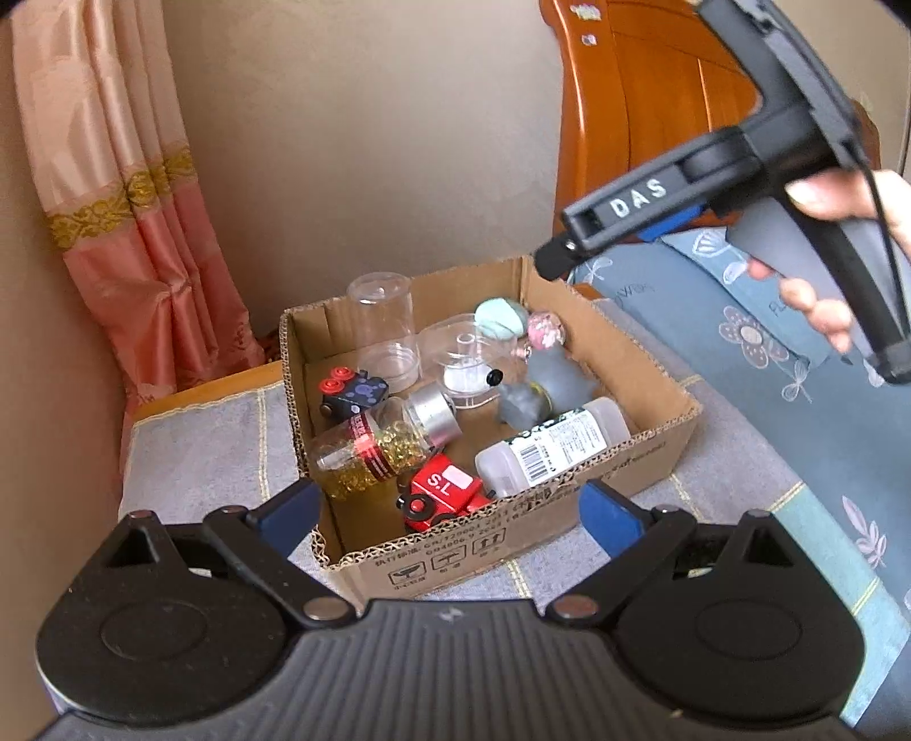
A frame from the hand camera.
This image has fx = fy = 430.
* **front-most of the cardboard box, the wooden headboard:** The cardboard box
* **the silver cap length:** 3.8 centimetres
* **distance the white labelled bottle seen at [523, 461] to the wooden headboard seen at [649, 81]:** 86.4 centimetres
* **Euclidean distance the silver cap seen at [431, 407] to the cardboard box seen at [365, 552]:** 10.0 centimetres
* **the silver cap z distance from camera:** 25.7 centimetres
* **the silver cap span across:** 2.3 centimetres
